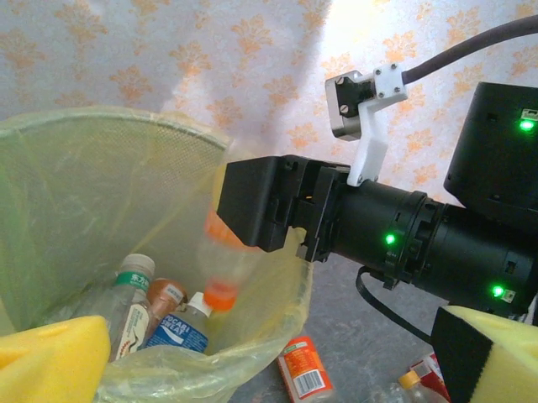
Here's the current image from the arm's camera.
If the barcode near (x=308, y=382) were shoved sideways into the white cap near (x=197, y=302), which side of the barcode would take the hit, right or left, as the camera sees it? Left
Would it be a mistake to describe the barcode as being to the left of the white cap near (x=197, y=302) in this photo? Yes
